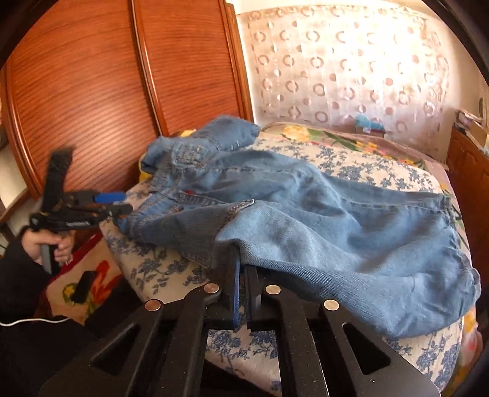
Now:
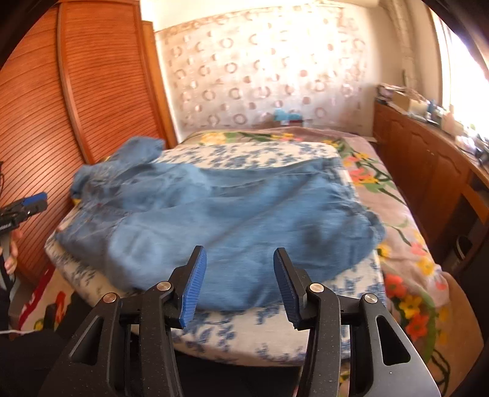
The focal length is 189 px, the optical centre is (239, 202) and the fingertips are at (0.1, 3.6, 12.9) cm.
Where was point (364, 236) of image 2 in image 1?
[470, 292]
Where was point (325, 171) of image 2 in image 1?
[444, 211]
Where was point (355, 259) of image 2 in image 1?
[462, 312]
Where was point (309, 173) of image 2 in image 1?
[432, 210]
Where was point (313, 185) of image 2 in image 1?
[438, 225]
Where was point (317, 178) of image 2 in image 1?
[440, 218]
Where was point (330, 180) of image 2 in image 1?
[448, 223]
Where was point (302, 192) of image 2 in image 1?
[432, 231]
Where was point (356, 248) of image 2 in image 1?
[464, 302]
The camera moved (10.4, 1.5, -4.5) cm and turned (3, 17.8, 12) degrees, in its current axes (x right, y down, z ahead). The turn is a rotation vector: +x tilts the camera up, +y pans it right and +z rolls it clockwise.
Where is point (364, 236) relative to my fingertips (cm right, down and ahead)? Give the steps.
Same point in image 1: (470, 292)
Lens distortion: too large to triangulate
Estimated depth: about 17.0 cm
Right of the camera: about 13.7 cm
Down from the camera: about 3.7 cm
From the fingertips = (right, down, depth) - fingertips = (13.7, 3.7, 17.0) - (0.1, 3.6, 12.9) = (13.6, 0.1, 4.1) cm
Between the fingers? no
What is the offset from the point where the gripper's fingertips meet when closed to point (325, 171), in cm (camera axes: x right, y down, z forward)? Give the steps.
Same point in image 1: (444, 211)
Lens distortion: too large to triangulate
Estimated depth: about 28.5 cm
Right of the camera: about 14.3 cm
Down from the camera: about -5.2 cm
From the fingertips = (right, down, depth) - fingertips = (14.3, -5.2, 28.5) - (0.1, 3.6, 12.9) = (14.2, -8.8, 15.6) cm
Between the fingers? no
